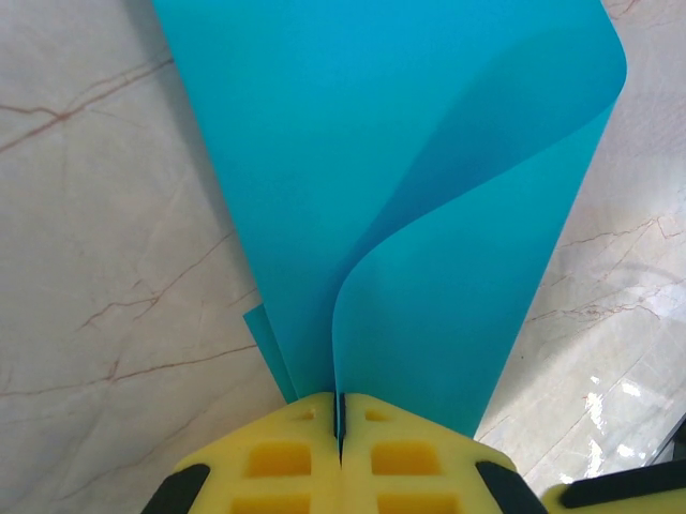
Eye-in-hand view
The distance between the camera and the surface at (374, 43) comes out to 3 inches.
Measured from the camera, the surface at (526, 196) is 5 inches away.
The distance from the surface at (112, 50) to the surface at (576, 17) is 4 inches.
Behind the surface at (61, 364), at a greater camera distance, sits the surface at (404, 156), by 1 inch.
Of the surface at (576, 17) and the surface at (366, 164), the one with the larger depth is the surface at (576, 17).
